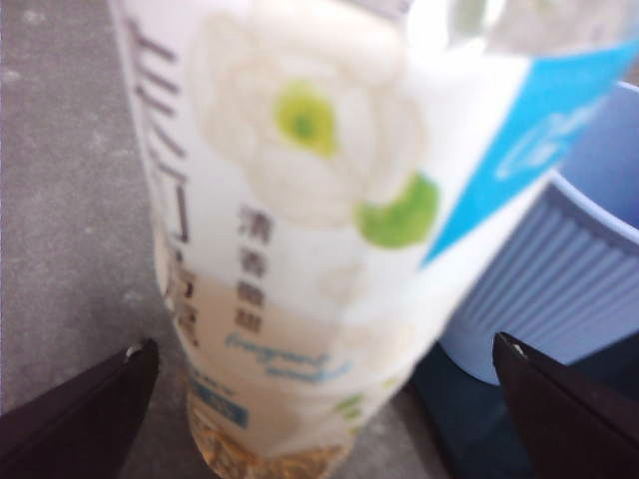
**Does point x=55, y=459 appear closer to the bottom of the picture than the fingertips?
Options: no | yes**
yes

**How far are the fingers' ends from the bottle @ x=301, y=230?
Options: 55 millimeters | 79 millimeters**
79 millimeters

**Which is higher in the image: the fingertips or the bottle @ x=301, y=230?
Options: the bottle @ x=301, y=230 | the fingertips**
the bottle @ x=301, y=230

